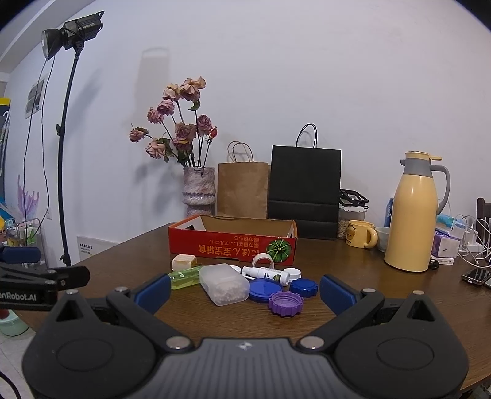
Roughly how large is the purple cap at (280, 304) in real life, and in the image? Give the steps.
Actual span ≈ 5.4 cm
Opposite edges: (268, 304), (303, 304)
Apparent span = 303 − 268 = 35 px
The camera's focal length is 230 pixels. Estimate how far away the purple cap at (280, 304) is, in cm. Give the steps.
Distance = focal length × actual span / apparent span = 230 × 5.4 / 35 = 35.5 cm
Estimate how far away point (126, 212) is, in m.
1.07
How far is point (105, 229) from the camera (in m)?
1.12
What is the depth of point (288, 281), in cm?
44.0
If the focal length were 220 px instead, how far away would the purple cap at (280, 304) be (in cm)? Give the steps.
Distance = focal length × actual span / apparent span = 220 × 5.4 / 35 = 33.9 cm
